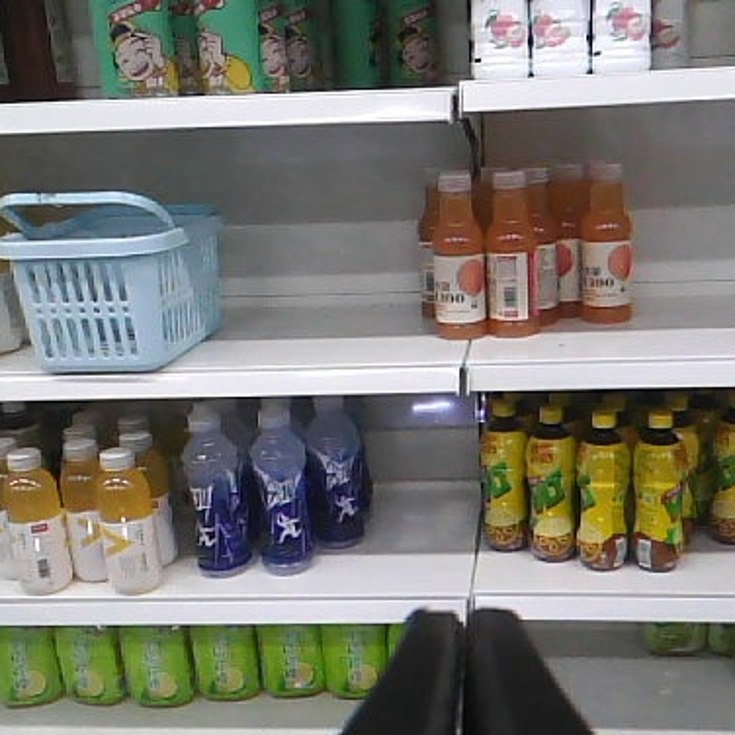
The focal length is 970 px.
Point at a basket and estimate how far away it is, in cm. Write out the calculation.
Position in the image: (120, 292)
Edges: (16, 282), (217, 282)
Apparent size = 217 - 16 = 201 px
Actual size ≈ 20.7 cm
Depth = focal length * actual size / apparent size = 970 * 20.7 / 201 = 99.9 cm
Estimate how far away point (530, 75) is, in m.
0.899
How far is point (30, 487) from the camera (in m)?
1.068
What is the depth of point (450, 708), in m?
0.090
